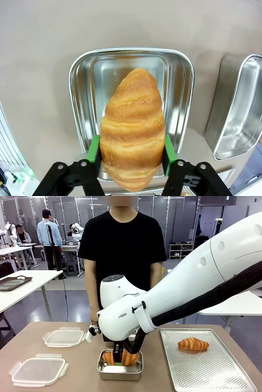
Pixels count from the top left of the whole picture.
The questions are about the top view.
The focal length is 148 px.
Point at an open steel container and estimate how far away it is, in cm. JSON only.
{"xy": [82, 101], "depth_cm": 16.7}
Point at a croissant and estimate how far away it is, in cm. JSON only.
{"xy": [133, 122], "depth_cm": 11.0}
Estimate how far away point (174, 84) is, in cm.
18.8
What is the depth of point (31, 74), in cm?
17.9
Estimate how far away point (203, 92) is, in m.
0.22
